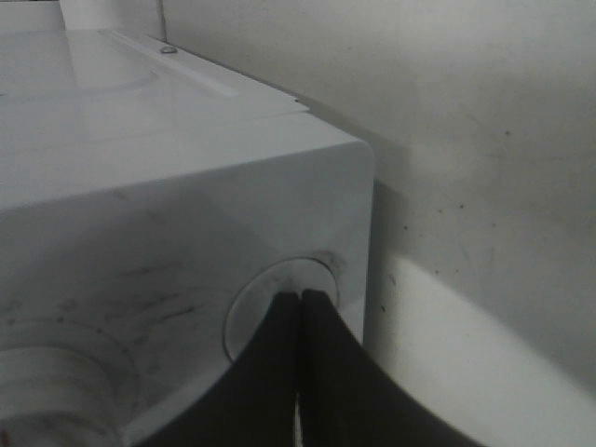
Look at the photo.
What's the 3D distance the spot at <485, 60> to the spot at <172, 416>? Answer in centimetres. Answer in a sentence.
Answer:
Measured in 3D, the distance from the spot at <485, 60> to the spot at <172, 416> is 11.5 centimeters.
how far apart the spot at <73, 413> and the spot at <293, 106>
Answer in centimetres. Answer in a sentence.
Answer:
As the crow flies, the spot at <73, 413> to the spot at <293, 106> is 10.2 centimeters.
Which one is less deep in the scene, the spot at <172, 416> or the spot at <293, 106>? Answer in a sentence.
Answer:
Between the spot at <172, 416> and the spot at <293, 106>, the one that comes first in depth is the spot at <172, 416>.
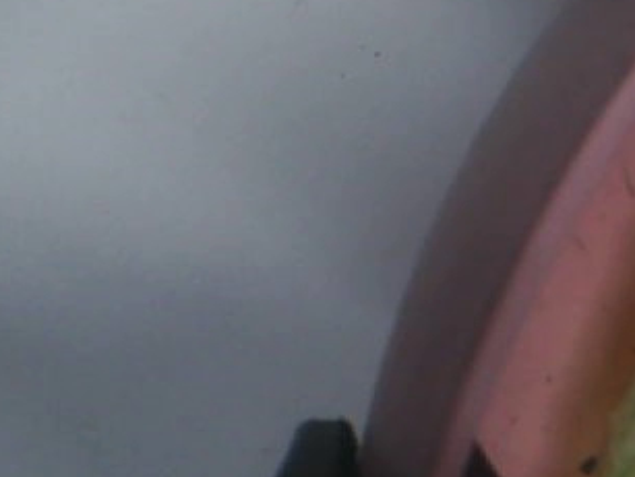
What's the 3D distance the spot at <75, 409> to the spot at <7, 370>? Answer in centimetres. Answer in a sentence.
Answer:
Measured in 3D, the distance from the spot at <75, 409> to the spot at <7, 370> is 1.9 centimeters.
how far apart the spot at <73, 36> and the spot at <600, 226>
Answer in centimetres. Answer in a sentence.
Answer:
As the crow flies, the spot at <73, 36> to the spot at <600, 226> is 13.5 centimeters.
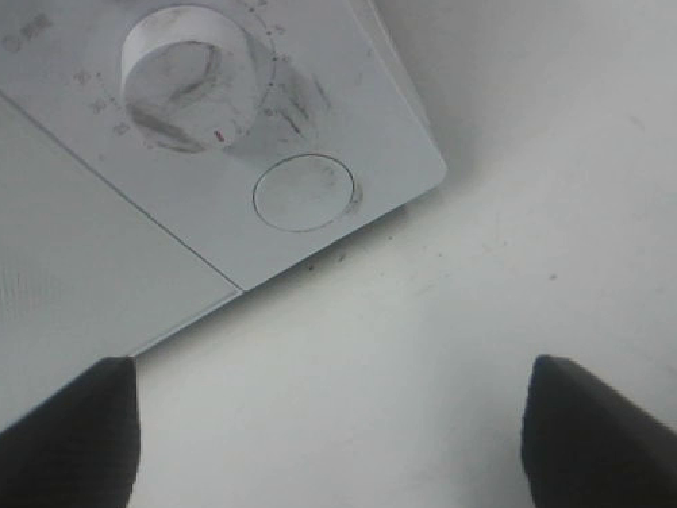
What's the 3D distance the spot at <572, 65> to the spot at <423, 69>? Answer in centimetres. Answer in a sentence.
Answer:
Measured in 3D, the distance from the spot at <572, 65> to the spot at <423, 69> is 7.0 centimeters.
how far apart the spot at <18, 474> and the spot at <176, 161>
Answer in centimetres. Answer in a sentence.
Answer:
As the crow flies, the spot at <18, 474> to the spot at <176, 161> is 14.5 centimeters.
